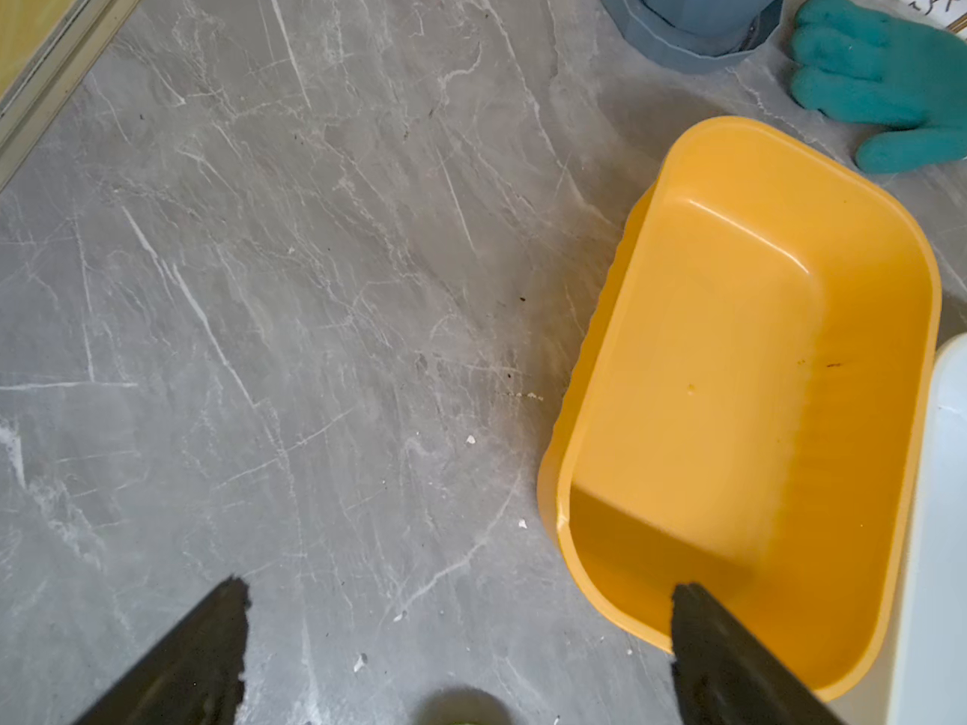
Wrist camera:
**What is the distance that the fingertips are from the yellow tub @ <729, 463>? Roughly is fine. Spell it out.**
two hundred fifty-six millimetres

